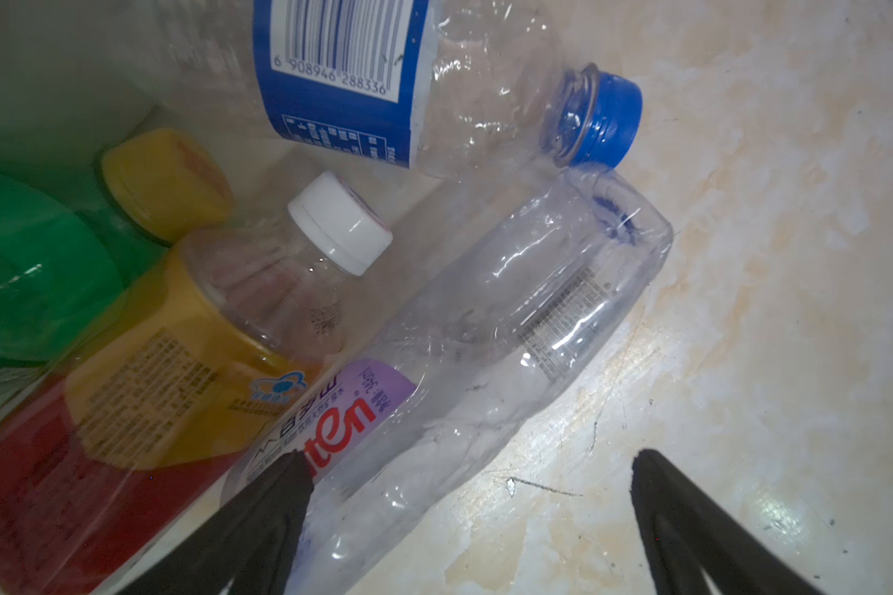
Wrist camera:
How far to the left or right of where the gripper is pointing is the white cap located at (339, 223)? Roughly is fine. Don't use digits. four centimetres left
How far to the left or right of where the gripper is pointing is the yellow cap located at (167, 185)? Roughly is fine. Don't use digits. eight centimetres left
left or right of the gripper, the purple label located at (381, 387)? left
Robot, how far up or down in your own frame do you need to shift to line up with the white cap located at (339, 223)? Roughly is fine. Don't use digits. five centimetres up
If the hand keeps moving straight where it points, how far until the fingertips are level with the purple label located at (381, 387)? Roughly is fine. Don't use digits. two centimetres
Does the hand have to go higher or lower in its camera image to point at the purple label located at (381, 387)? up
In the gripper frame, how far must I translate up or down so I'm aligned with the yellow cap located at (167, 185)? Roughly is fine. Don't use digits. six centimetres up
